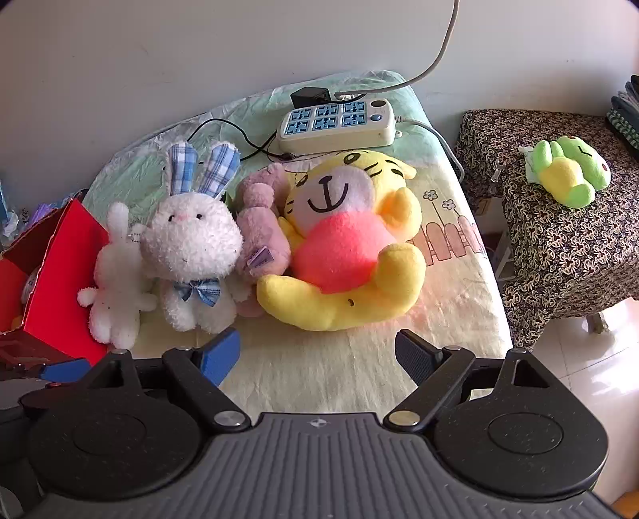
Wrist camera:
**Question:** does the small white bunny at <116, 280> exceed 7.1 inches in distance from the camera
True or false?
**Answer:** True.

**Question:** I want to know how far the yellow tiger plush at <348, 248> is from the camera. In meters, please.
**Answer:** ~0.218 meters.

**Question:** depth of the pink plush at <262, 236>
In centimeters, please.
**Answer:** ~22.7 centimeters.

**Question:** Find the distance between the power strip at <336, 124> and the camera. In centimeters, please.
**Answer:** ~37.9 centimeters.

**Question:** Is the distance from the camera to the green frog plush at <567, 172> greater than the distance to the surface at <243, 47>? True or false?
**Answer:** False.

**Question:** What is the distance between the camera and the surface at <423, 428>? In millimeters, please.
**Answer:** ~54 millimeters.

